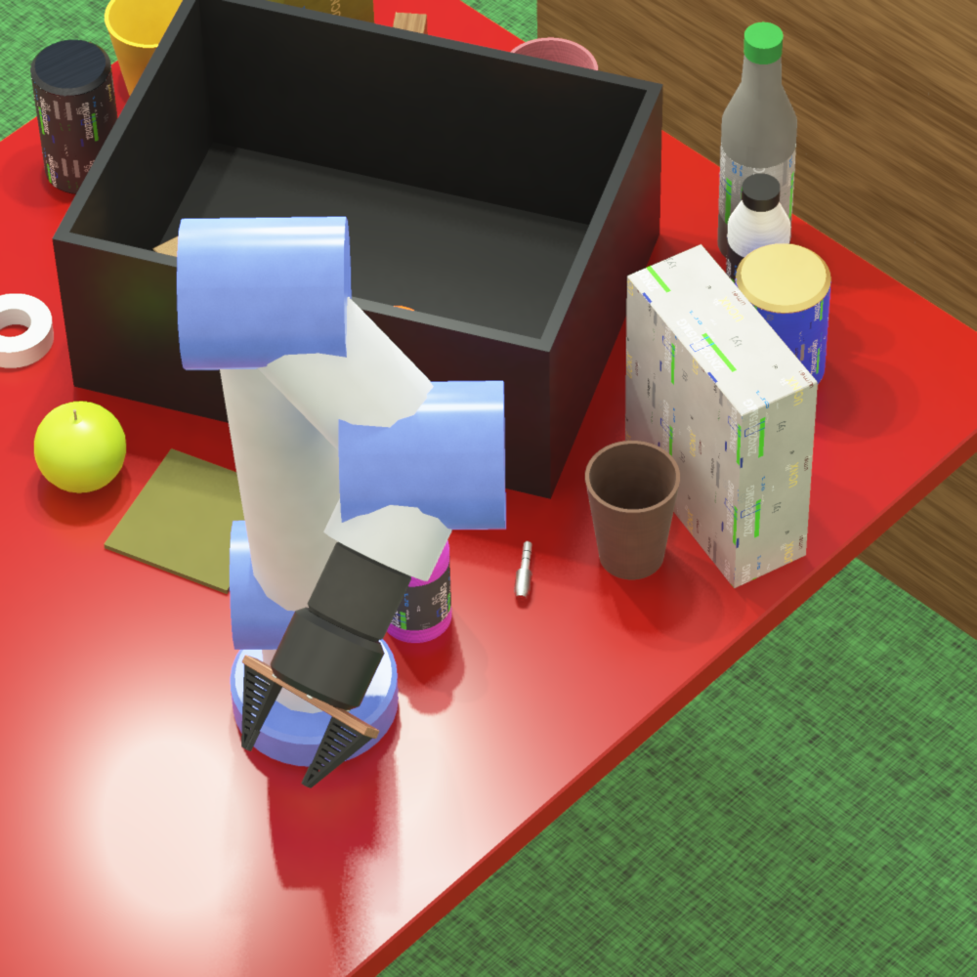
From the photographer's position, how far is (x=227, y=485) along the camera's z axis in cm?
307.8

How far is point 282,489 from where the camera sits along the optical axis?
2.622m

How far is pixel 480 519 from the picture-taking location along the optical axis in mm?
2463

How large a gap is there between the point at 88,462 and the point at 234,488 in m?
0.119

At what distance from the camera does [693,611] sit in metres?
2.994

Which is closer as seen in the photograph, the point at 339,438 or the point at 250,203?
the point at 339,438

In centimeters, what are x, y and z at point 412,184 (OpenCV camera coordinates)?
(-6.3, -25.4, 328.7)

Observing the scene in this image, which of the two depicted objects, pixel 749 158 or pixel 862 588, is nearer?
pixel 749 158

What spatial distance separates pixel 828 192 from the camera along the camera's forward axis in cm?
371.3

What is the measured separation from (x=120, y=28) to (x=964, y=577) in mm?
1090

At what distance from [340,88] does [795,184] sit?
66.0 cm

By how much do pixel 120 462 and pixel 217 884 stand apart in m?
0.388

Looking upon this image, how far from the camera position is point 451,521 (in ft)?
8.087

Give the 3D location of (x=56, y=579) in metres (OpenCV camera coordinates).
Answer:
(-0.332, 0.070, 3.025)

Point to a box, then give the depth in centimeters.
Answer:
(721, 412), 288.9 centimeters

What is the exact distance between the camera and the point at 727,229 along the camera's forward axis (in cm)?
320.6

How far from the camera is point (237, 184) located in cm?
329.4

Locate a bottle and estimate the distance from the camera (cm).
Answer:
(757,127), 311.1 cm

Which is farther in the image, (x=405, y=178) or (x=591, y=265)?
(x=405, y=178)
